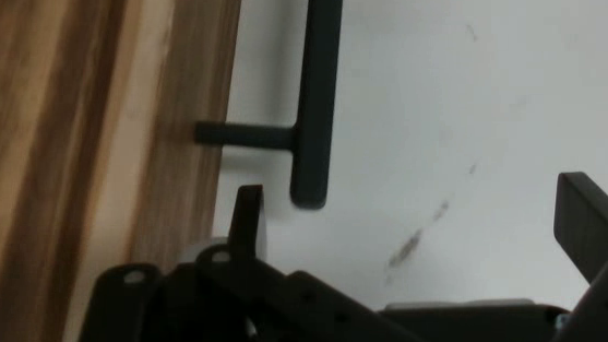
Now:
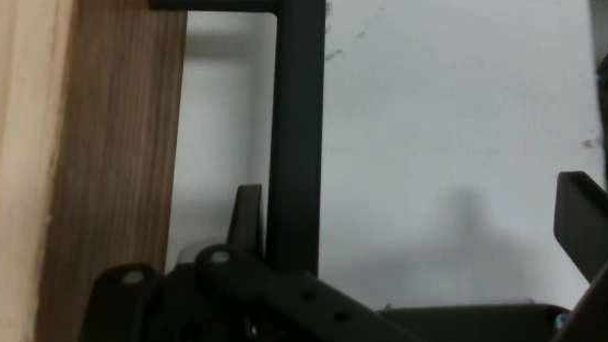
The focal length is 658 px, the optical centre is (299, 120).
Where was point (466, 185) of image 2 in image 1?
out of view
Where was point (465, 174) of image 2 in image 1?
out of view
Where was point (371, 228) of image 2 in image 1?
out of view
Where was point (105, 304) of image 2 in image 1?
on the gripper
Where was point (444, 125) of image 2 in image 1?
out of view
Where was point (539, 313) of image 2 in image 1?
on the gripper
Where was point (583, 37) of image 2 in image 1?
out of view
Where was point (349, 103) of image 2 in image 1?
out of view
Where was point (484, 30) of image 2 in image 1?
out of view
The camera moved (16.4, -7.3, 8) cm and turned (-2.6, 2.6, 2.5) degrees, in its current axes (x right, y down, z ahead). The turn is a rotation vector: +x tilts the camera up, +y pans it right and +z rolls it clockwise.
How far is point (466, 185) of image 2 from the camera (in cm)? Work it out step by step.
Match in image 1: out of view, so can't triangulate
Estimated depth ≈ 24.5 cm
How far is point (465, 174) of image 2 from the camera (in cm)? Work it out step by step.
Match in image 1: out of view, so can't triangulate
Estimated depth ≈ 24.6 cm
